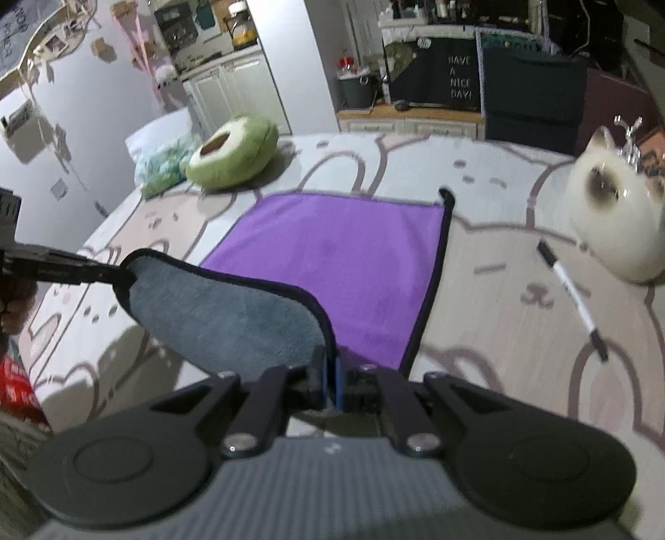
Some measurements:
Is pixel (419, 332) farther from the camera than pixel (107, 386), or is it the other way around? pixel (107, 386)
How far is pixel (519, 301) from where the picture was taken? Give it in inches. Number only. 9.8
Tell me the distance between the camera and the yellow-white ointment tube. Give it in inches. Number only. no yellow-white ointment tube in this image
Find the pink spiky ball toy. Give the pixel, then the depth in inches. pink spiky ball toy not found
Okay, the pen versus pixel (206, 120): which one's closer to the camera? pen
